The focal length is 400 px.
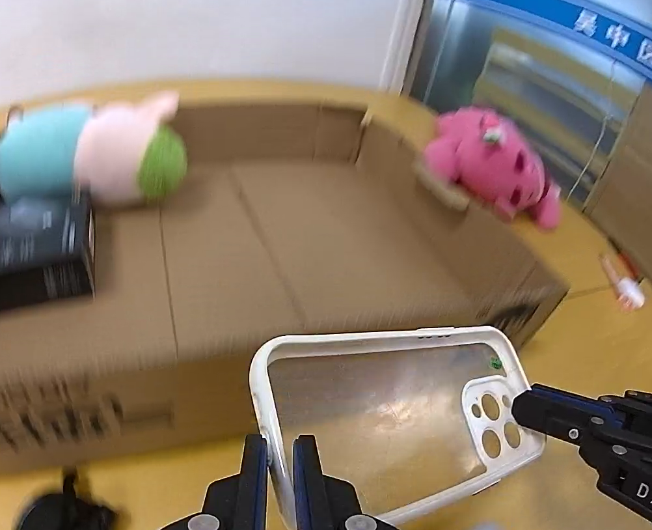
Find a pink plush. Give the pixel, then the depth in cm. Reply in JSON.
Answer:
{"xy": [490, 166], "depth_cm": 50.7}

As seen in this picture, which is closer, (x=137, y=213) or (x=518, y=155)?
(x=137, y=213)

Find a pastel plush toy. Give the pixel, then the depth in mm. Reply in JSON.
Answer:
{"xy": [87, 159], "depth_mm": 287}

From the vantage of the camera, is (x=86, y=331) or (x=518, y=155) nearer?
(x=86, y=331)

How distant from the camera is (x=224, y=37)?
794 mm

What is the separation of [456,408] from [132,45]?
901mm

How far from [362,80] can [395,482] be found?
1.074 metres

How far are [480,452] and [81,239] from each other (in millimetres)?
269

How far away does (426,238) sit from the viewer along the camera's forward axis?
410 mm

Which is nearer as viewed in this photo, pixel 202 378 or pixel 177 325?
pixel 202 378

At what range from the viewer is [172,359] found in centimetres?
14.0

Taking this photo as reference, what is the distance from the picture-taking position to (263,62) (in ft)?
2.879

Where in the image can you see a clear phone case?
[380, 407]

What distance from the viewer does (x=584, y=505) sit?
0.692 ft

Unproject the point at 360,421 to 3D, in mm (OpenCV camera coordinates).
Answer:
(14, 60, 147)

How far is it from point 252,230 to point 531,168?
0.396 meters

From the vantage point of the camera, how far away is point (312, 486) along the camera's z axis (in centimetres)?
8.5

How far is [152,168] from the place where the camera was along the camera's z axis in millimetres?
312

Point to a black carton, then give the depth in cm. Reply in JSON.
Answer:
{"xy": [28, 257], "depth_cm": 21.0}

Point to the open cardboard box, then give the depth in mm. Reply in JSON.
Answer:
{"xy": [347, 257], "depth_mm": 356}

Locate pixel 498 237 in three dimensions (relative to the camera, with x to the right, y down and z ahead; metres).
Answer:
(0.151, -0.029, 0.328)

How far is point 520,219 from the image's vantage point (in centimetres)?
56.0
